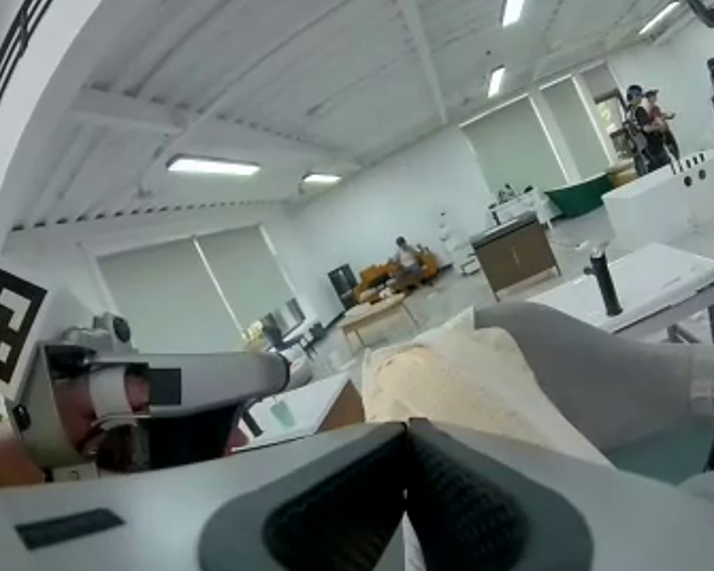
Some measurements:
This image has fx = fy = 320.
**Question:** Depth estimate for the garment at [463, 386], please. In metres, please. Use a full sentence.
**Answer:** From the lens, the garment at [463, 386] is about 0.32 metres away.

**Question:** Quick check: how far is the spot at pixel [614, 47] from the garment at [463, 386], in metres? Use a full sentence.
**Answer:** The real-world distance between the spot at pixel [614, 47] and the garment at [463, 386] is approximately 6.18 metres.

**Question:** How far off is the spot at pixel [401, 96] from the spot at pixel [695, 160], in metres? Use a full sentence.
**Answer:** The 3D distance between the spot at pixel [695, 160] and the spot at pixel [401, 96] comes to 3.49 metres.

**Question:** Say the depth of the spot at pixel [695, 160]. In metres, please. Tell me briefly.
**Answer:** The spot at pixel [695, 160] sits 1.91 metres from the camera.

